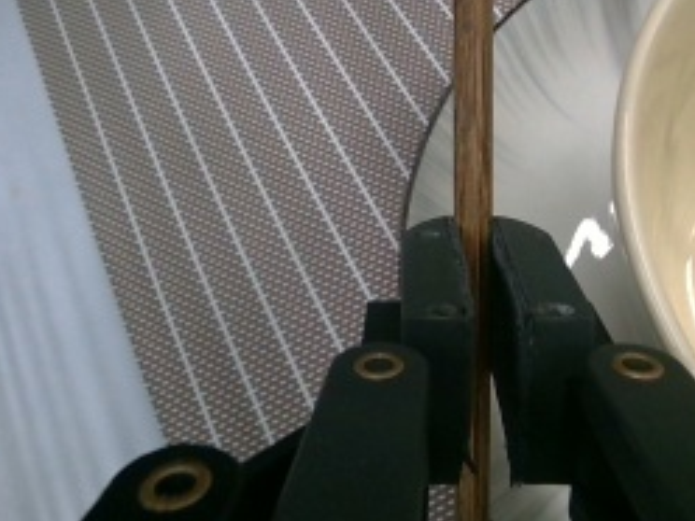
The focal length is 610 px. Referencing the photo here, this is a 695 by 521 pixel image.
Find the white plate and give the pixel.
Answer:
(531,107)

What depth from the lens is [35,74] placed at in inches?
8.66

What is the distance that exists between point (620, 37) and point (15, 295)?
186 millimetres

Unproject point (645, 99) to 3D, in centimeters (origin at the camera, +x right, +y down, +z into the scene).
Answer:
(4.3, -2.3, 8.3)

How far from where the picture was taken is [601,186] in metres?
0.148

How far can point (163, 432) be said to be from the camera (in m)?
0.164

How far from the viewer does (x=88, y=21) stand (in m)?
0.222

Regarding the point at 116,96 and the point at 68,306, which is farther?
the point at 116,96

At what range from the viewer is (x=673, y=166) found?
4.62 inches

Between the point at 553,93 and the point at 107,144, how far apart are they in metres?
0.138

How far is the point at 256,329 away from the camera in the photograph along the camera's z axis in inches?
6.58

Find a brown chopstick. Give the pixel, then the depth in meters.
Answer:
(472,65), 0.086 meters

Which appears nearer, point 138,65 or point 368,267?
point 368,267

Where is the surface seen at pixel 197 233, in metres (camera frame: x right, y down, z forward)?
(-0.042, -0.008, 0.182)

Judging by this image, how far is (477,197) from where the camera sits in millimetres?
86

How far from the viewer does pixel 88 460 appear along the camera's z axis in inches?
6.61

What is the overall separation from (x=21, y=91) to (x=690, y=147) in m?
0.211

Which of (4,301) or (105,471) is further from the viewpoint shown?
(4,301)

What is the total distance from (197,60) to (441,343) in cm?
16.6
